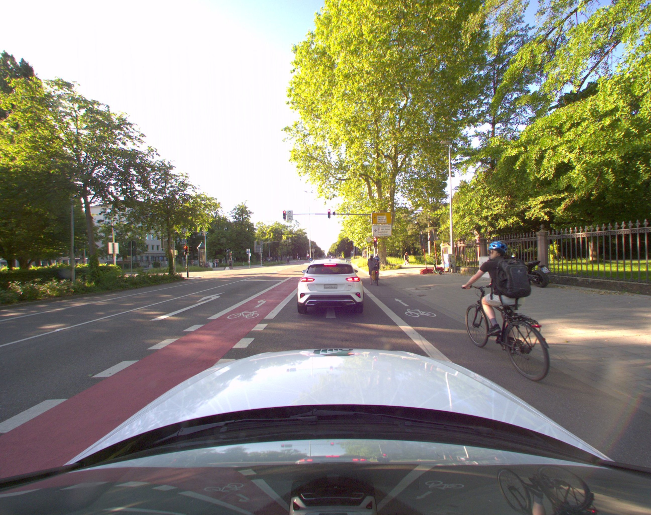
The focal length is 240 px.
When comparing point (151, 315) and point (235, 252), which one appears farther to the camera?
point (235, 252)

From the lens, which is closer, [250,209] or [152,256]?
[250,209]

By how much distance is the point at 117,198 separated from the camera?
13.7m

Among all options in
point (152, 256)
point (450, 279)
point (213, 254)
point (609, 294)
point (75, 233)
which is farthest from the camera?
point (152, 256)

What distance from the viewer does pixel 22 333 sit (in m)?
5.42

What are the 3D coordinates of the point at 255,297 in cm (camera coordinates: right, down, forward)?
(-298, 161, 968)

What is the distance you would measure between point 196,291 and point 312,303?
335 inches

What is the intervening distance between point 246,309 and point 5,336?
494 cm

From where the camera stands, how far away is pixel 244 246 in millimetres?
63551

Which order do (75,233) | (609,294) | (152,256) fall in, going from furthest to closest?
(152,256) > (75,233) > (609,294)

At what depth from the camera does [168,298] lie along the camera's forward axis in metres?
9.69

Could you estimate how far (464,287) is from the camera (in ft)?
13.0

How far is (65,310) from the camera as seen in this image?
27.2ft

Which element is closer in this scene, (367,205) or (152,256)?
(367,205)

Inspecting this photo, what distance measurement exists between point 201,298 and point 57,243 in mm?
20523

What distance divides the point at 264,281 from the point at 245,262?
46413mm

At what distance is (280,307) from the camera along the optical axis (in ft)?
24.9

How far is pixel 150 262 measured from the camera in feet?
236

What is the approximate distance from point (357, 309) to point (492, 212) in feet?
41.5

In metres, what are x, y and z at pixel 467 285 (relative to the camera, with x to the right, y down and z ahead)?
(2.21, 0.47, 3.92)

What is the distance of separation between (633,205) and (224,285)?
102ft

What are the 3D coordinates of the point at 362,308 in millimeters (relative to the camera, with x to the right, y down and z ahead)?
(882, 1401, 6632)

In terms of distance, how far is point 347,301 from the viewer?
244 inches
